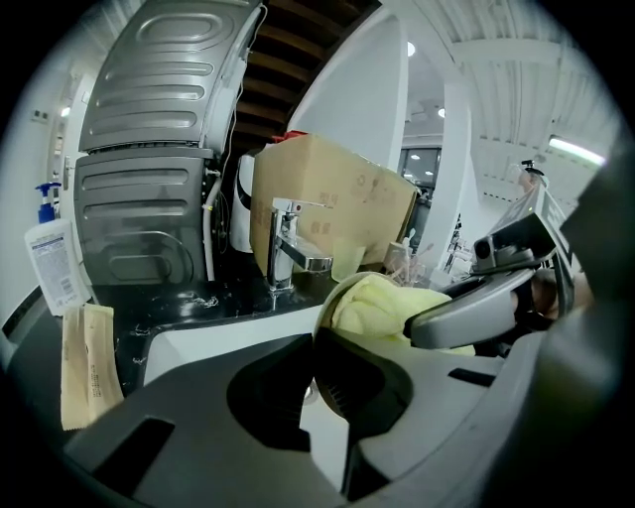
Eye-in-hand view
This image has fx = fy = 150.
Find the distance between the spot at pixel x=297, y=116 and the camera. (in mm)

1414

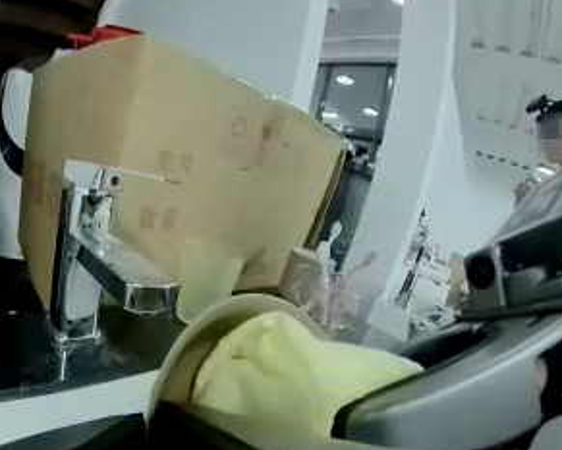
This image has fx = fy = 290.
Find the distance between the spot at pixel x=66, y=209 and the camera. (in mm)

194

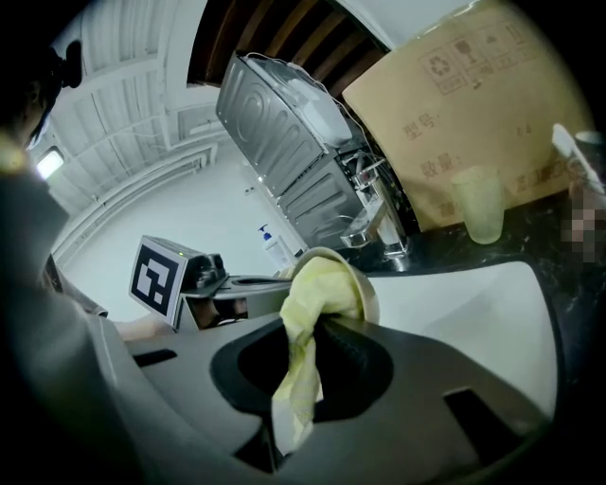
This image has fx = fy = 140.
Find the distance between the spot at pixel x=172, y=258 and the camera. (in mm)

96

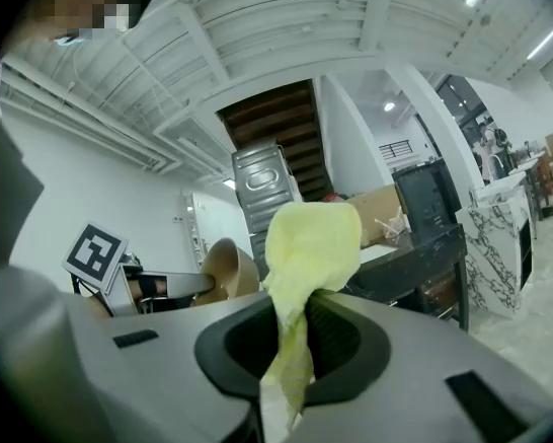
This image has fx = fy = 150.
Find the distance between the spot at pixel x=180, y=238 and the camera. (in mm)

2285

